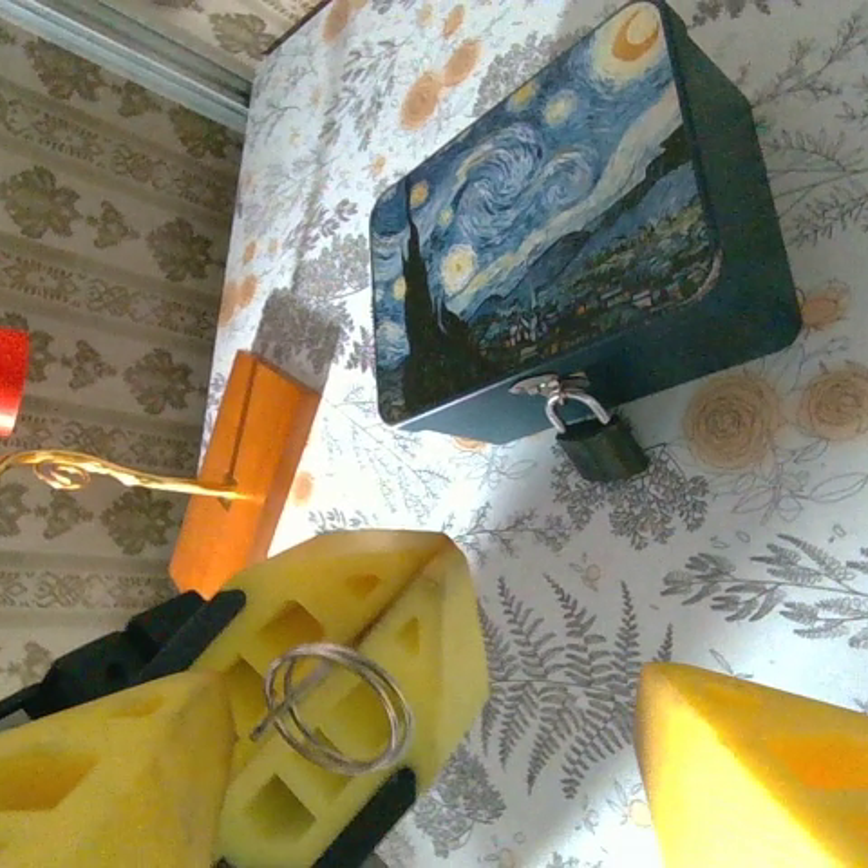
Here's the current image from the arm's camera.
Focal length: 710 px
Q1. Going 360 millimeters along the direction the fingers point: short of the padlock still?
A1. No

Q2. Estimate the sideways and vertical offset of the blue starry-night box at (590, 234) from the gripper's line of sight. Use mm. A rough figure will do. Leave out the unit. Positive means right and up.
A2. 62, 28

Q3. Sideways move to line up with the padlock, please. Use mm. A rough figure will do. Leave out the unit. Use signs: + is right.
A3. 77

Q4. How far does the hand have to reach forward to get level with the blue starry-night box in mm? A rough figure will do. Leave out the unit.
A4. 199

